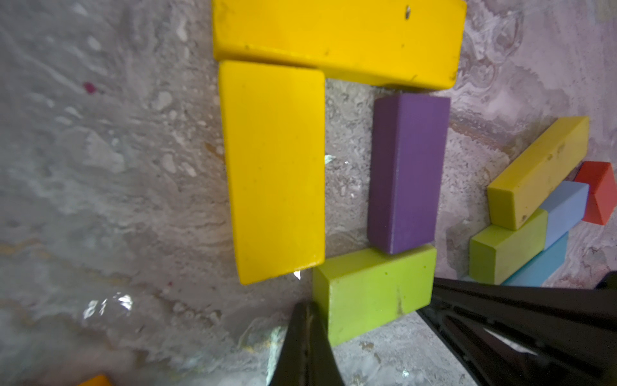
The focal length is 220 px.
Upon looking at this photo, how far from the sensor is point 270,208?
0.218ft

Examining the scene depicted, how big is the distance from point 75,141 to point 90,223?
0.021 m

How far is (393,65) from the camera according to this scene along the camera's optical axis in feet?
0.242

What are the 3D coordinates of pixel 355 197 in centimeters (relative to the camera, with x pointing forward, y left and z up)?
(9.7, -2.3, -0.3)

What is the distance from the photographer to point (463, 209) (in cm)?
13.3

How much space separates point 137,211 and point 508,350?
178 millimetres

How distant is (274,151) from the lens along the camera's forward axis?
2.49 inches

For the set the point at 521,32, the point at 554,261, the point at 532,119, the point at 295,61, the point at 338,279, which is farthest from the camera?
the point at 554,261

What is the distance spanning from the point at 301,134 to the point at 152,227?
0.177 ft

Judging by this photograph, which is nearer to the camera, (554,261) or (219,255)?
(219,255)

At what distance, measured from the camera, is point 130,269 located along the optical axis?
67 millimetres

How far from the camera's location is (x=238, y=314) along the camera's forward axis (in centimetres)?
8.5

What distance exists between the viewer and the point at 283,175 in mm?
66

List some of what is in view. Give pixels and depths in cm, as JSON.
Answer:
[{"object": "long yellow block", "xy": [337, 40], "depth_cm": 6.4}, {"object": "short yellow block", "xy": [273, 170], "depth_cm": 6.4}, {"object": "lime green block", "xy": [373, 290], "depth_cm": 9.2}, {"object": "purple block", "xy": [405, 173], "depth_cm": 8.6}]

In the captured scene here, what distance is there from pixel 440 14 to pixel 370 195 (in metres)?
0.068

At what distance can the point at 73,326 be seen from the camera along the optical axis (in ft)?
0.211

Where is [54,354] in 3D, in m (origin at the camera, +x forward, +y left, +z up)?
(0.064, 0.074, -0.045)

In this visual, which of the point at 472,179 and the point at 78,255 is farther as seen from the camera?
the point at 472,179
